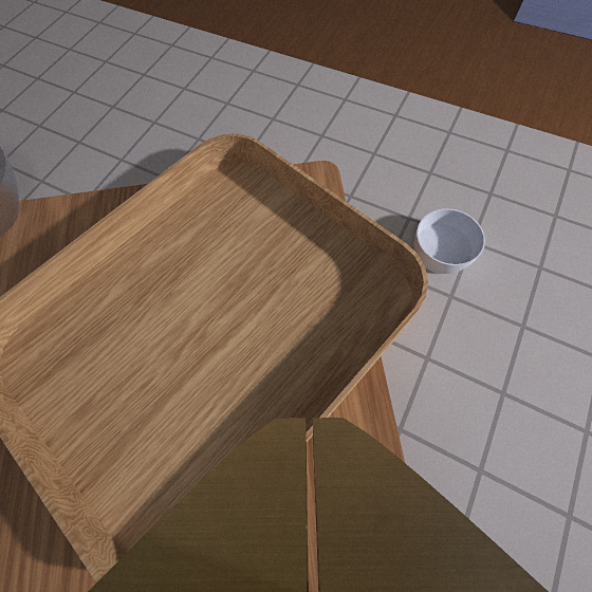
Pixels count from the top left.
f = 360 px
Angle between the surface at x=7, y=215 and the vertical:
30 deg
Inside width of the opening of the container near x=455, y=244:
4.9 cm
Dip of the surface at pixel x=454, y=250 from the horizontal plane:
0 deg
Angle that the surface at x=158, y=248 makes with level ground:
0 deg
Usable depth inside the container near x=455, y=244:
1.7 cm
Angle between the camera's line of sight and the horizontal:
67 deg
